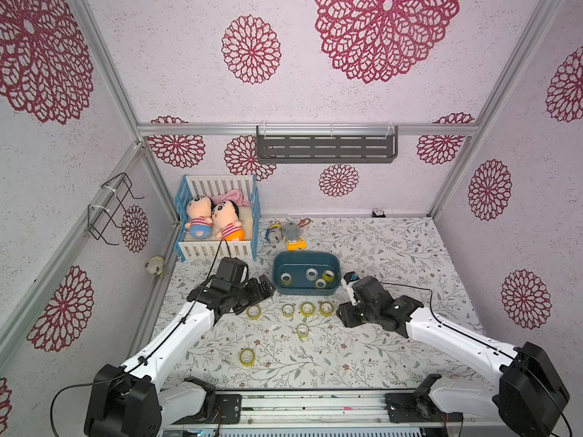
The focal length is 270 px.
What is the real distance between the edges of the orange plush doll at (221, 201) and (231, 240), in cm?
15.7
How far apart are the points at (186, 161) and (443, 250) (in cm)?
110.7
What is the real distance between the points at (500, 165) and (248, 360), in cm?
102.2
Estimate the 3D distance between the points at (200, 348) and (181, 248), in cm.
38.0
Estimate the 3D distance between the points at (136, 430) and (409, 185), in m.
1.184
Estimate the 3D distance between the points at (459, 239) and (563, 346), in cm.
50.4
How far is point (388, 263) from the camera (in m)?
1.083
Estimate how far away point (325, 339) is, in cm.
88.9
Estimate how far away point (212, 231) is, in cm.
109.5
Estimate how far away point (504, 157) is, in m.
0.876
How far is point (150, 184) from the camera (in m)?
1.090
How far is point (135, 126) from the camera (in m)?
0.920
